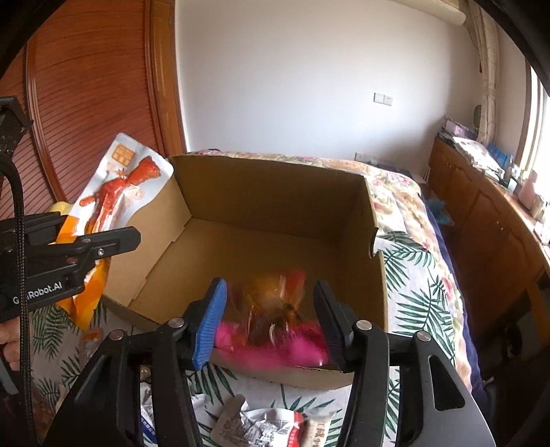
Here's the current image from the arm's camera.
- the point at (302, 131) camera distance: 176.4 cm
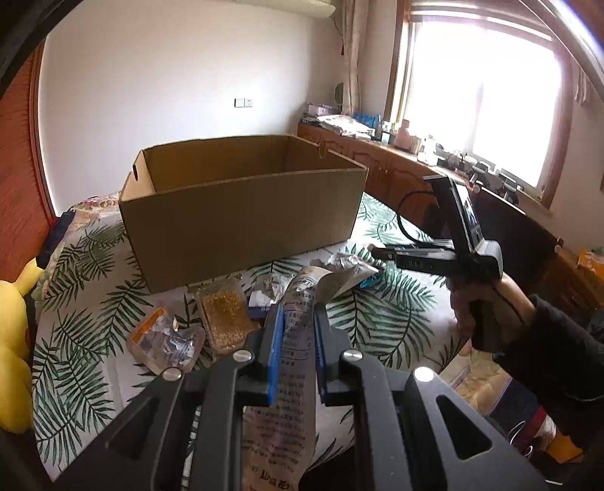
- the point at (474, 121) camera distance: 110.4 cm
